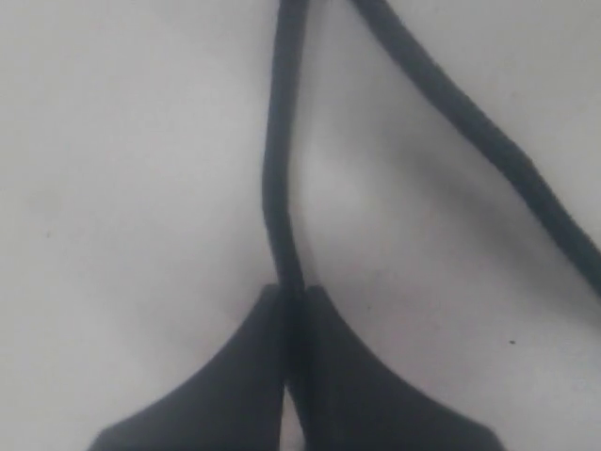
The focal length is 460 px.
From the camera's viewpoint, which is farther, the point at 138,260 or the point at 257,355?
the point at 138,260

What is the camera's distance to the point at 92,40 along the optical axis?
116 millimetres

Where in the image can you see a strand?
[279,160]

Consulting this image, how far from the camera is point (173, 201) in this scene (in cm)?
12.2

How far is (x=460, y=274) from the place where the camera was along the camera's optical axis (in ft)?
0.36

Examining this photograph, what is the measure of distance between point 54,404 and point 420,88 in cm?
13.9

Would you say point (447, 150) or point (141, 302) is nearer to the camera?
point (447, 150)

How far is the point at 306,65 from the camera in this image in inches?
4.20

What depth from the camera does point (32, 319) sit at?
0.14 m

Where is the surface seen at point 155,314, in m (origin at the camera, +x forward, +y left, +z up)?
(0.131, 0.040, -0.025)

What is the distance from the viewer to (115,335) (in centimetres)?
13.5

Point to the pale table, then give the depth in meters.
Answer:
[122,188], 0.124 meters

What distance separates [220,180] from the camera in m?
0.12

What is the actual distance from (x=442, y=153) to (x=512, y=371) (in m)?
0.06

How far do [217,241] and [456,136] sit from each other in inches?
2.53

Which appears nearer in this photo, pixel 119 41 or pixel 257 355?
pixel 257 355

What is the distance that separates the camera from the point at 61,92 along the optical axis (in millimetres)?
121

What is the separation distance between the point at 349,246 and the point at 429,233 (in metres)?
0.02

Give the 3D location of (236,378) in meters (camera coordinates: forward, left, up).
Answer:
(0.074, 0.010, -0.024)
